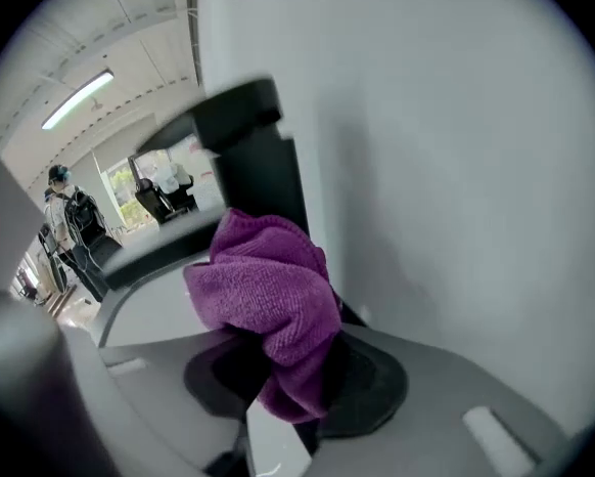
Give me the range from the camera to point [180, 176]. Measure in mm. Return JSON. Answer: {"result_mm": 1855}
Camera-wise, point [207, 178] or point [185, 205], which is closer? Return JSON. Answer: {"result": "point [207, 178]"}
I need to know: is point [191, 145] over 400 millimetres from the camera? Return JSON. Answer: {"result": true}
From the camera, how far is point [214, 198] in mm? Return JSON. Answer: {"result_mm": 1089}
